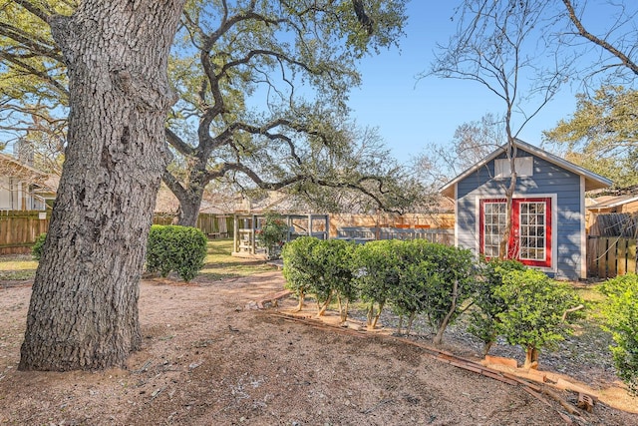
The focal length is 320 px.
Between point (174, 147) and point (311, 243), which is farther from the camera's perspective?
point (174, 147)

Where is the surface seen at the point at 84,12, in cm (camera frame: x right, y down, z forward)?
(-193, -164, 262)

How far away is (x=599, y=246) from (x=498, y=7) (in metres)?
7.88

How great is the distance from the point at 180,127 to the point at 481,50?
9410 millimetres

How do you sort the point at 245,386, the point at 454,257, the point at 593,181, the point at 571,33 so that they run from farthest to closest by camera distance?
the point at 593,181
the point at 571,33
the point at 454,257
the point at 245,386

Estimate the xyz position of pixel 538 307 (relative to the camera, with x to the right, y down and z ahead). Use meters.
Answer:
(1.81, 0.78, 2.63)

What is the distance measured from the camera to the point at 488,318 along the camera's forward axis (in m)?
2.96

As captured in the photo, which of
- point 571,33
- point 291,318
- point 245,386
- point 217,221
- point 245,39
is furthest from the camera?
point 217,221

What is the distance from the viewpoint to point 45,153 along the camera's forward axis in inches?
433

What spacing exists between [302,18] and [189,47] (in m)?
4.94

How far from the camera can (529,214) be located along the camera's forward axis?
8859 mm

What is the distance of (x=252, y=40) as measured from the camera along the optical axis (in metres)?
10.0

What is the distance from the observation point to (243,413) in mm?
2164

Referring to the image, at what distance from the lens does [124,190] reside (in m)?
2.61

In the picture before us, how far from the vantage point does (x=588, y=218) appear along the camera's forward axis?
1094cm

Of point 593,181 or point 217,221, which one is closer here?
point 593,181

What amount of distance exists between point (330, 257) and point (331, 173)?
602 cm

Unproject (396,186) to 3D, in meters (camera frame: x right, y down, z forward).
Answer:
(2.33, -0.81, 9.64)

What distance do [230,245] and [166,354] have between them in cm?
1545

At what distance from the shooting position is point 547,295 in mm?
2658

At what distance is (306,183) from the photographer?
10.1 metres

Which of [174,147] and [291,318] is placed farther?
[174,147]

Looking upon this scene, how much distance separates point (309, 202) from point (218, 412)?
29.5ft
